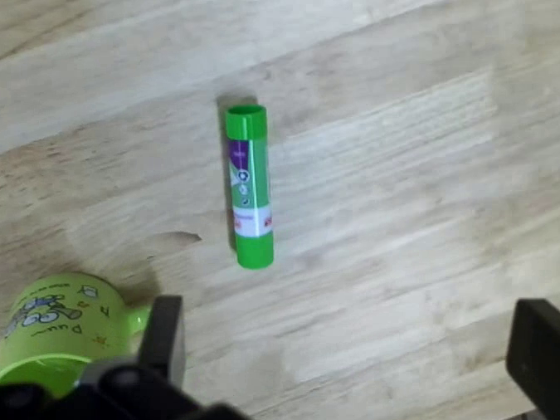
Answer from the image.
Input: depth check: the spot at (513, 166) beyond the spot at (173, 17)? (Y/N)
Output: Y
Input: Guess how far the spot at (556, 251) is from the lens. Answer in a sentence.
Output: The distance from the camera to the spot at (556, 251) is 488 mm.
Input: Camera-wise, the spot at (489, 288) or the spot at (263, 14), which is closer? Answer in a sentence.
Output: Weighing the spot at (489, 288) against the spot at (263, 14) for camera distance, the nearer is the spot at (263, 14).
